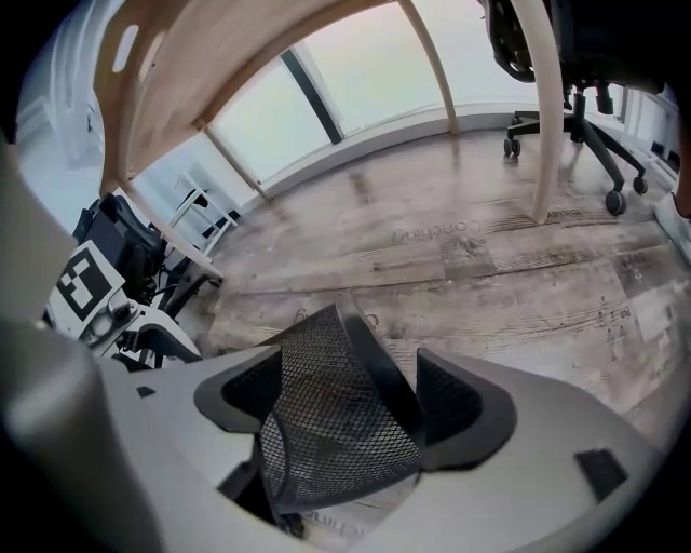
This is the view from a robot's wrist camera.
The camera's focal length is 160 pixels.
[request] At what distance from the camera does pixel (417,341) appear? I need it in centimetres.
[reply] 24.2
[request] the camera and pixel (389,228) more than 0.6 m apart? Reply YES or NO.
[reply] NO
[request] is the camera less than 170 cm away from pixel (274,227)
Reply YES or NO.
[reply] YES
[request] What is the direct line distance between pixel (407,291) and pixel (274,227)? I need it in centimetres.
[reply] 68.9
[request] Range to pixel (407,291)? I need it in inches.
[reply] 11.7
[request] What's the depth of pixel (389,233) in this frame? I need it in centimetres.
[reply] 39.3
